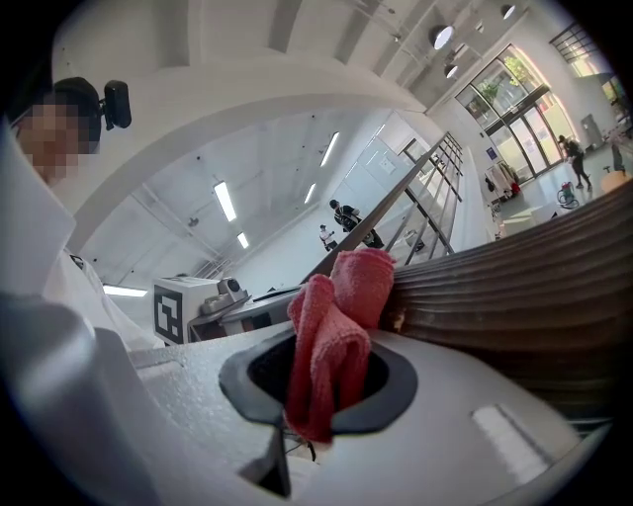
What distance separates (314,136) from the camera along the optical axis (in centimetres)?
389.5

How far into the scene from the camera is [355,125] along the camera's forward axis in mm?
3824

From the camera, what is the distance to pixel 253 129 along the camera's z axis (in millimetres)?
2343

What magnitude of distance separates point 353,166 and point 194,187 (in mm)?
4630

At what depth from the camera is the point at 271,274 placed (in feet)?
17.063

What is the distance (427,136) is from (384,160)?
139.9 centimetres

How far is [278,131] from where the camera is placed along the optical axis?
283.8 cm

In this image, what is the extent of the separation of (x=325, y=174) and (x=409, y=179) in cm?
496.6

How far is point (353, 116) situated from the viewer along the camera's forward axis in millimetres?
3621

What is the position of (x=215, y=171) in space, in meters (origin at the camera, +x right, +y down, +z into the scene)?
(-2.158, -1.539, 2.442)

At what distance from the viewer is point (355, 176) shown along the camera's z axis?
4899 mm

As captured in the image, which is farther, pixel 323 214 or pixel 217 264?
pixel 323 214

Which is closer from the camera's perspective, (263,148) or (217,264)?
(263,148)

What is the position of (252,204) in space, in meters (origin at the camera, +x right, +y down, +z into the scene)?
(-2.224, -1.399, 4.430)

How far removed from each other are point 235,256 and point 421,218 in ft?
18.692

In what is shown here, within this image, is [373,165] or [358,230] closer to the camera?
[358,230]

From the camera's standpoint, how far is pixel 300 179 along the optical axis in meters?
5.446

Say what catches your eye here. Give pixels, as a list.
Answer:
- crumpled pink-red cloth [332,336]
